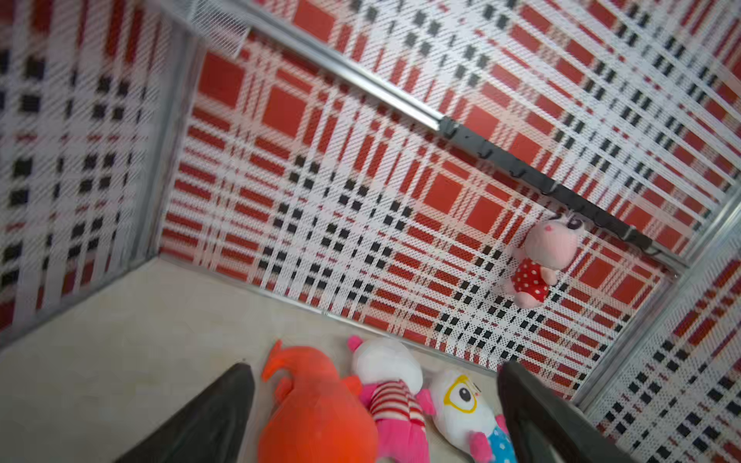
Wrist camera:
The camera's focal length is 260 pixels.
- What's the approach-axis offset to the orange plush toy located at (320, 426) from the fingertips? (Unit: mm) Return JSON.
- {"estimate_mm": 84}
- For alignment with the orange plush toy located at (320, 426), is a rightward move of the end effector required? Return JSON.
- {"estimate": false}
